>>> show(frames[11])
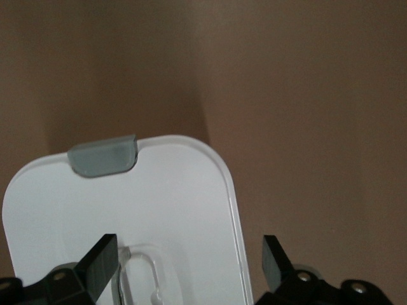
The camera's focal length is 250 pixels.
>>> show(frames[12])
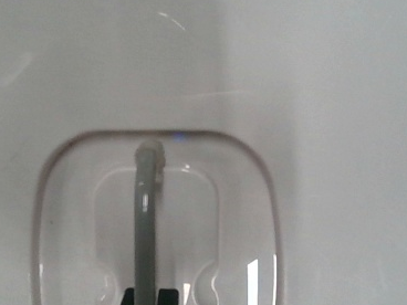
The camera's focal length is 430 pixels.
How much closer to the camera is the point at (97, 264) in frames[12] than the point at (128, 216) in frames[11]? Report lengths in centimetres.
8.1

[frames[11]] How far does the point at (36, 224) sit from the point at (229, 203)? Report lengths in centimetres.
19.3

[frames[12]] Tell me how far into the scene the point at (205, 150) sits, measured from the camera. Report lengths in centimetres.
15.3

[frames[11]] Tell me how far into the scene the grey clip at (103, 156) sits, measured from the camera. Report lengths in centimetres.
22.6

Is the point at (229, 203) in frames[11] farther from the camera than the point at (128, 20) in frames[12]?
yes

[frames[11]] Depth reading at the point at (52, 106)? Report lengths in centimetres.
38.7

